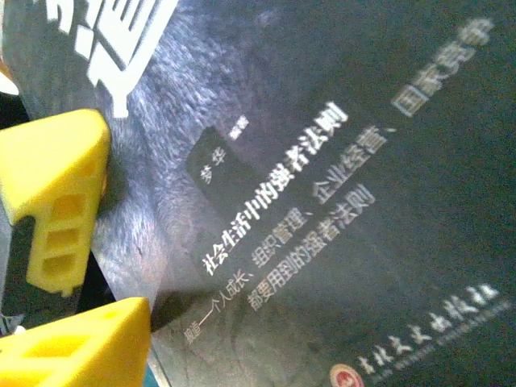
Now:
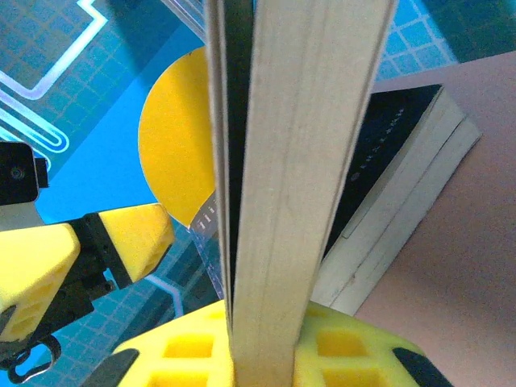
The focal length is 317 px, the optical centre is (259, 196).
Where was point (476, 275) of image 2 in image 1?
out of view
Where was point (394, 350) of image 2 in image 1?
on the gripper
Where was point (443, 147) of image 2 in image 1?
out of view
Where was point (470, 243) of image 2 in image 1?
out of view
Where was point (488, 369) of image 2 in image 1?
out of view
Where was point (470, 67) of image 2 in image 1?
out of view
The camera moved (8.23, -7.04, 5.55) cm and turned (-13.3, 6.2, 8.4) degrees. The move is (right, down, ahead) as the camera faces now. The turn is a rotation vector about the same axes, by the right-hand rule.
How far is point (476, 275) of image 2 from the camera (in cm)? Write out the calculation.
In image 1: out of view, so can't triangulate
Depth by eye: about 11.1 cm
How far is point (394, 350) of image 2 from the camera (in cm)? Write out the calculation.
In image 1: it moves with the camera, so can't triangulate
Depth by eye: about 6.1 cm
